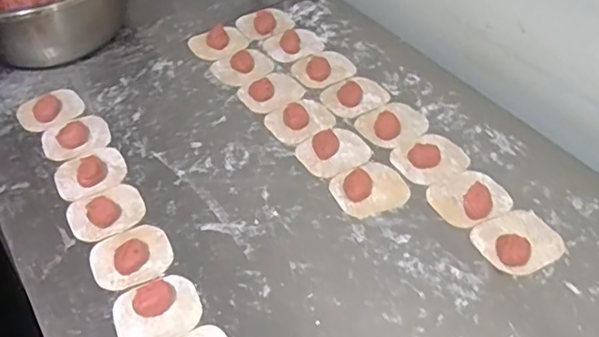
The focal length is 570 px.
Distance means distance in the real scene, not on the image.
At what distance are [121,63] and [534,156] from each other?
59.3cm

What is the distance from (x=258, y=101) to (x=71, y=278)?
13.04 inches

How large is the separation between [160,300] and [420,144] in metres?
0.35

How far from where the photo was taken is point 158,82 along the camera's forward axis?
0.81 m

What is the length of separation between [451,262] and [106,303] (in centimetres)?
35.8

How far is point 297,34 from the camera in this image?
0.87 meters

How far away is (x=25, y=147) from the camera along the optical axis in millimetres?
741

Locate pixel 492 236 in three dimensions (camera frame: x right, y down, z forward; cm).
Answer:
(20.9, 7.3, 61.5)

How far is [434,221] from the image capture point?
633 millimetres

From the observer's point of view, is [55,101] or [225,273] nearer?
[225,273]

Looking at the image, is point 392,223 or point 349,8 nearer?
point 392,223

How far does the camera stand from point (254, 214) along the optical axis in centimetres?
64.8

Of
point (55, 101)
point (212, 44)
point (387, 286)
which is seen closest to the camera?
point (387, 286)

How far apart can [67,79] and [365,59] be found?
1.432ft

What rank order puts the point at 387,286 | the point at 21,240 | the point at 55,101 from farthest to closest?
the point at 55,101 → the point at 21,240 → the point at 387,286

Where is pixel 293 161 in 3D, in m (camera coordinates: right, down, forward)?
(-0.007, -0.008, 0.704)

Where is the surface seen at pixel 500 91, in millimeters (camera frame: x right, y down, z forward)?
(271, -104, 768)

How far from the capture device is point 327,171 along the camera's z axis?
0.69 m

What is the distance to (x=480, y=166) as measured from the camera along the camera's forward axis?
0.68 metres

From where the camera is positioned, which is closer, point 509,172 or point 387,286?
point 387,286

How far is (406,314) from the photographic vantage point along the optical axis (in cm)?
55.3

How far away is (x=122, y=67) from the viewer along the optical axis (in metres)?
0.84
